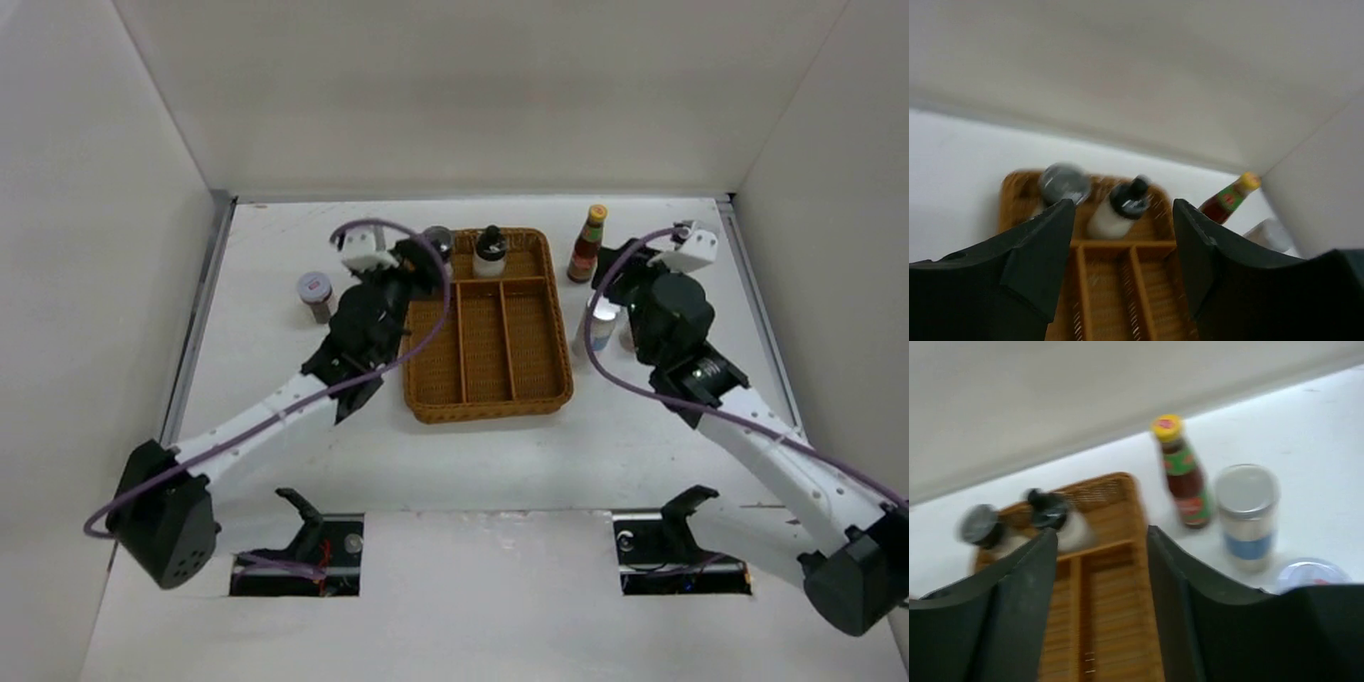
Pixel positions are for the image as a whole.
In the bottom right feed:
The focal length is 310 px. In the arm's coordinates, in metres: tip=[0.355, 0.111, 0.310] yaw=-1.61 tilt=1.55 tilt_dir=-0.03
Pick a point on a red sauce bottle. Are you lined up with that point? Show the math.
Red sauce bottle: at (1182, 472)
Spot straight below the gripper: (1204, 655)
Offset right in the image ~ 0.027 m, ignoring height (the point only appears left of the landing spot because of the viewpoint)
Offset up in the image ~ 0.168 m
Image right, in the arm's axes = (cos(yaw), sin(yaw)) = (cos(-1.61), sin(-1.61)) = (-0.039, -0.999)
Image up, in the arm's axes = (-sin(yaw), cos(yaw)) = (0.999, -0.039)
Move = offset right * image right + offset up * image up = 0.027 * (-0.039, -0.999) + 0.168 * (0.999, -0.039) = (0.167, -0.034) m
New position = tip + move = (0.355, 0.111) + (0.167, -0.034) = (0.522, 0.077) m
Length of the move = sqrt(0.167**2 + (-0.034)**2) = 0.170 m
Lined up (within 0.02 m)? 0.170 >= 0.02, so no
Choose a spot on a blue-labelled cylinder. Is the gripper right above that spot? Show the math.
Blue-labelled cylinder: at (1244, 512)
Spot straight below the gripper: (1204, 655)
Offset right in the image ~ 0.077 m
Offset up in the image ~ 0.087 m
Image right, in the arm's axes = (cos(yaw), sin(yaw)) = (cos(-1.61), sin(-1.61)) = (-0.039, -0.999)
Image up, in the arm's axes = (-sin(yaw), cos(yaw)) = (0.999, -0.039)
Move = offset right * image right + offset up * image up = 0.077 * (-0.039, -0.999) + 0.087 * (0.999, -0.039) = (0.084, -0.080) m
New position = tip + move = (0.355, 0.111) + (0.084, -0.080) = (0.439, 0.031) m
Length of the move = sqrt(0.084**2 + (-0.080)**2) = 0.116 m
Lined up (within 0.02 m)? 0.116 >= 0.02, so no
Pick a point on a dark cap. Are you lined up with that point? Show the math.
Dark cap: at (1055, 519)
Spot straight below the gripper: (1204, 655)
Offset right in the image ~ -0.148 m
Offset up in the image ~ 0.155 m
Image right, in the arm's axes = (cos(yaw), sin(yaw)) = (cos(-1.61), sin(-1.61)) = (-0.039, -0.999)
Image up, in the arm's axes = (-sin(yaw), cos(yaw)) = (0.999, -0.039)
Move = offset right * image right + offset up * image up = -0.148 * (-0.039, -0.999) + 0.155 * (0.999, -0.039) = (0.161, 0.142) m
New position = tip + move = (0.355, 0.111) + (0.161, 0.142) = (0.516, 0.253) m
Length of the move = sqrt(0.161**2 + 0.142**2) = 0.215 m
Lined up (within 0.02 m)? 0.215 >= 0.02, so no
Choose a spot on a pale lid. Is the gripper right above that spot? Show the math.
Pale lid: at (1312, 574)
Spot straight below the gripper: (1204, 655)
Offset right in the image ~ 0.120 m
Offset up in the image ~ 0.041 m
Image right, in the arm's axes = (cos(yaw), sin(yaw)) = (cos(-1.61), sin(-1.61)) = (-0.039, -0.999)
Image up, in the arm's axes = (-sin(yaw), cos(yaw)) = (0.999, -0.039)
Move = offset right * image right + offset up * image up = 0.120 * (-0.039, -0.999) + 0.041 * (0.999, -0.039) = (0.036, -0.121) m
New position = tip + move = (0.355, 0.111) + (0.036, -0.121) = (0.391, -0.010) m
Length of the move = sqrt(0.036**2 + (-0.121)**2) = 0.126 m
Lined up (within 0.02 m)? 0.126 >= 0.02, so no
